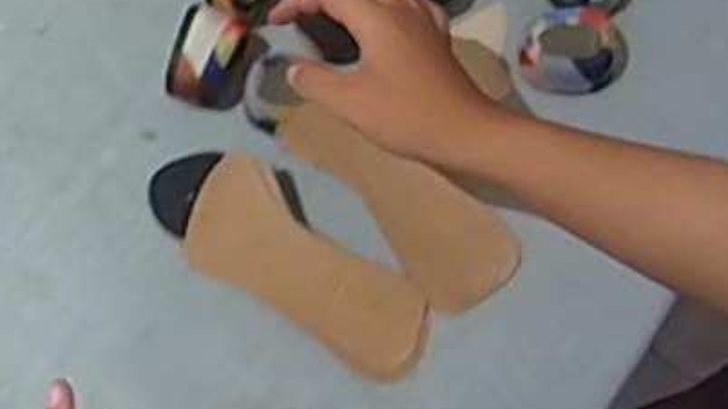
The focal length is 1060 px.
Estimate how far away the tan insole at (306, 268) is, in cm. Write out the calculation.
Edges: (198, 193), (427, 340)
Physical size: about 16.6 cm
Size in the image = sqrt((427 - 198)^2 + (340 - 193)^2) = 272 px
Distance from the camera = focal length * physical size / size in the image = 1060 * 16.6 / 272 = 64.7 cm
